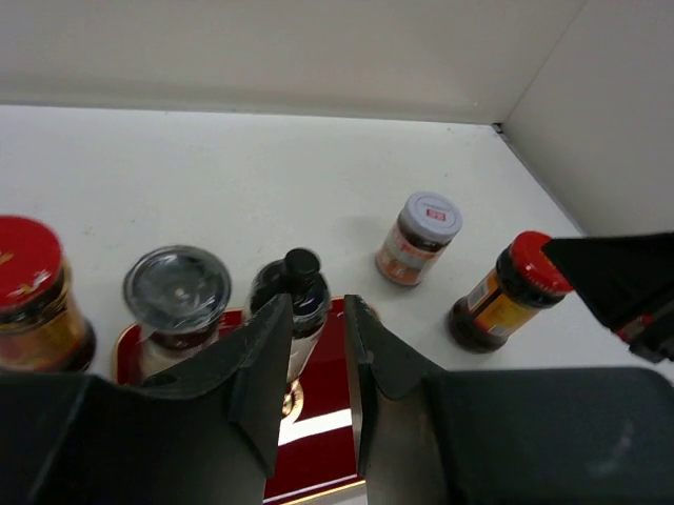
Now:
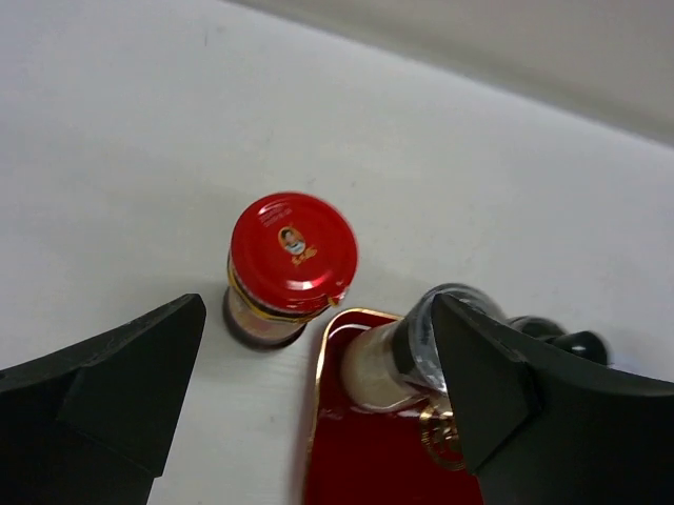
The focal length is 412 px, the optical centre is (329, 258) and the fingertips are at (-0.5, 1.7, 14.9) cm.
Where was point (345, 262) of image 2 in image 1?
[47, 255]
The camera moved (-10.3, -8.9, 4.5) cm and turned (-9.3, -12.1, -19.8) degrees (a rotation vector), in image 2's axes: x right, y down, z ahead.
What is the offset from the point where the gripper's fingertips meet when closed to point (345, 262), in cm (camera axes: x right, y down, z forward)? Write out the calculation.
Match in image 1: (47, 255)
Lens distortion: small
With the camera's turn undone = (47, 255) rotated by (9.3, 12.1, 19.8) degrees = (179, 118)
Parallax in x = 179 - 345 = -166 px
Pixels from centre = 179 - 329 = -150 px
Depth = (focal length · move right - pixels from centre · move ahead) / parallax = (412 · (-10.3) - (-150) · 4.5) / (-166) = (-4243.6 - (-675)) / (-166) = -3568.6 / (-166) = 21.5 cm
Right of the camera = (x - centre x) · depth / focal length = (345 - 329) · 21.5 / 412 = 0.8 cm
Down from the camera = (y - centre y) · depth / focal length = (262 - 258) · 21.5 / 412 = 0.2 cm
From the fingertips = (right, down, depth) - fingertips = (0.8, 0.2, 21.5) - (-0.5, 1.7, 14.9) = (1.3, -1.5, 6.6) cm
Between the fingers? no
